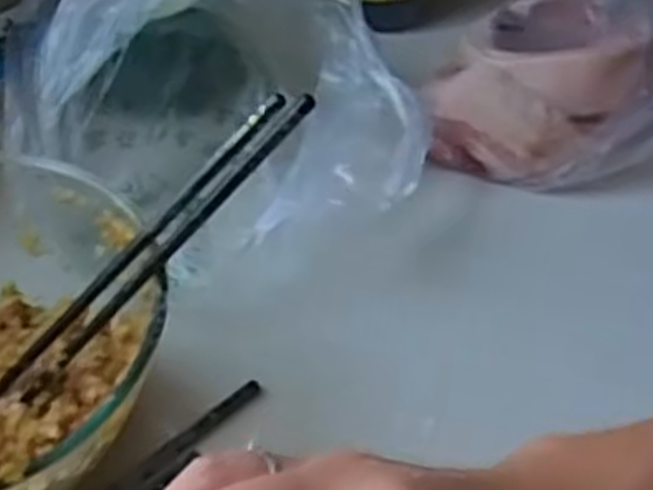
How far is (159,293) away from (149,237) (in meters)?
0.032

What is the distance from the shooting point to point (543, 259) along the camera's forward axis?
0.620m

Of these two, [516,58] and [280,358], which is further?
[516,58]

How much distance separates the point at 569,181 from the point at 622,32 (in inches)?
4.14

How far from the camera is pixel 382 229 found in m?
0.617

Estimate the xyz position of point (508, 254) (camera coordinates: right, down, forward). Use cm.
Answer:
(10.9, 0.5, 62.0)

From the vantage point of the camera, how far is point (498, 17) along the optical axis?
0.698 meters

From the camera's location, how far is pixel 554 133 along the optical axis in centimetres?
62.9

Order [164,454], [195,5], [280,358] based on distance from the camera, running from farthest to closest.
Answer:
[195,5] → [280,358] → [164,454]

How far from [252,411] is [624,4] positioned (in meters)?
0.371

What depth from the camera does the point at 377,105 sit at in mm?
612

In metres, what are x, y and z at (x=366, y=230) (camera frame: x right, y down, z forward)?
(0.023, -0.009, 0.607)

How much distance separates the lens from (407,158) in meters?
0.590

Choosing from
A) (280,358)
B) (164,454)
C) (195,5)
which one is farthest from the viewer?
(195,5)

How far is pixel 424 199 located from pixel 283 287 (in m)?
0.111

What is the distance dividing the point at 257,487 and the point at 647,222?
0.411 meters

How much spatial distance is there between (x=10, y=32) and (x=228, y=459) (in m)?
0.417

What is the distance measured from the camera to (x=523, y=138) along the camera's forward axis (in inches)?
24.60

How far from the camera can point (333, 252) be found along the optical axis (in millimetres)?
604

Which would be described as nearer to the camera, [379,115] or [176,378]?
[176,378]

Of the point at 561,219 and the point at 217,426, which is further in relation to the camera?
the point at 561,219

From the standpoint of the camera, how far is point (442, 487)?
11.70 inches

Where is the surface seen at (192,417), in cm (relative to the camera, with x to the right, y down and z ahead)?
(-6.7, 8.6, 51.6)
